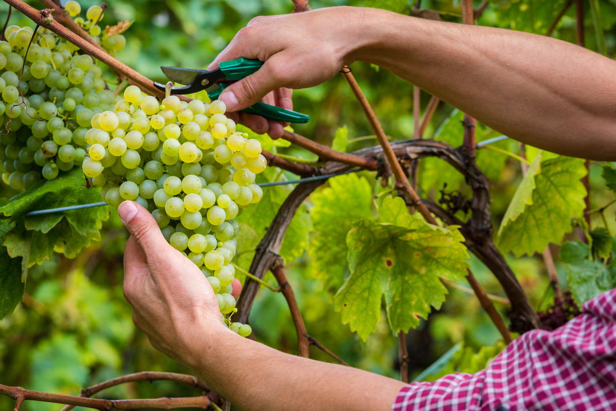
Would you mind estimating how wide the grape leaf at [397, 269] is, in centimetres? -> 16.8
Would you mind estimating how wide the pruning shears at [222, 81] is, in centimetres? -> 4.9
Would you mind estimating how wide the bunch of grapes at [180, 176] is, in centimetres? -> 15.5
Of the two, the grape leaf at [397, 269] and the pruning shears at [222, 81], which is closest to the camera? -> pruning shears
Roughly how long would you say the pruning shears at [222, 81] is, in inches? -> 6.9
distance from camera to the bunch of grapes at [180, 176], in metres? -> 0.655
